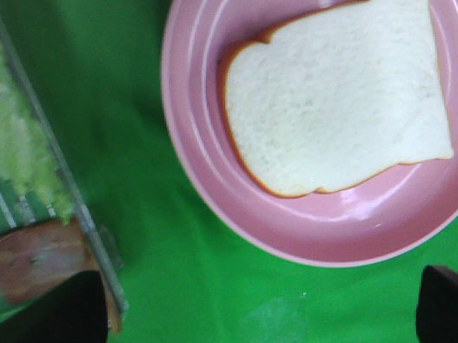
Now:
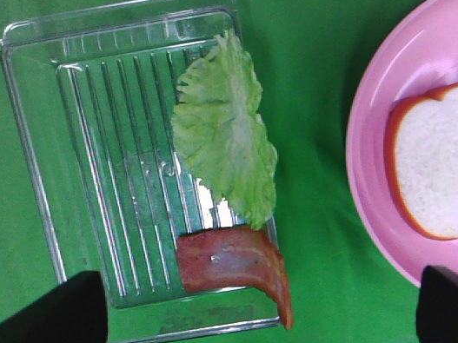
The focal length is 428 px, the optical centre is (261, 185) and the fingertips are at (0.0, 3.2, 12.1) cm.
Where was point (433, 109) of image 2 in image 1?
[261, 55]
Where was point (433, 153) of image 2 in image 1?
[269, 105]
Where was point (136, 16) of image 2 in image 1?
out of view
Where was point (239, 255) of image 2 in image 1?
[66, 252]
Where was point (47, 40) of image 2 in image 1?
out of view
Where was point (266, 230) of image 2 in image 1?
[80, 222]
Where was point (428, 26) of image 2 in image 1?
out of view
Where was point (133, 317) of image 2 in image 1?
out of view
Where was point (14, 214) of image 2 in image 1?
out of view
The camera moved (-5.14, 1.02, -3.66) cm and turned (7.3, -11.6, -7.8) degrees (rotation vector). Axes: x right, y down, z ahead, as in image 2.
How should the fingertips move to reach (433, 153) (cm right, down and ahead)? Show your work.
In image 1: (269, 105)
Lens distortion: small
Without the rotation = (269, 105) rotated by (-7.3, 11.6, 7.8) degrees = (364, 167)
Disparity in x = 364 - 433 = -69 px
Pixels from centre = 364 - 261 = 103 px
Depth = (focal length × move right - pixels from centre × move ahead) / disparity = (428 × (-5.14) - 103 × (-3.66)) / (-69) = (-2199.92 - (-376.98)) / (-69) = -1822.94 / (-69) = 26.4 cm
Right of the camera = (x - centre x) × depth / focal length = (433 - 261) × 26.4 / 428 = 10.6 cm
Down from the camera = (y - centre y) × depth / focal length = (153 - 185) × 26.4 / 428 = -2.0 cm
Offset = (right, down, depth) - fingertips = (10.6, -2.0, 26.4) - (0.0, 3.2, 12.1) = (10.6, -5.2, 14.3) cm
Between the fingers? no
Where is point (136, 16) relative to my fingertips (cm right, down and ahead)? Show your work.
In image 1: out of view, so can't triangulate
Depth ≈ 27.4 cm
Right of the camera ≈ -7.9 cm
Down from the camera ≈ -10.7 cm
Offset = (right, down, depth) - fingertips = (-7.9, -10.7, 27.4) - (0.0, 3.2, 12.1) = (-7.9, -13.9, 15.3) cm
Between the fingers? no
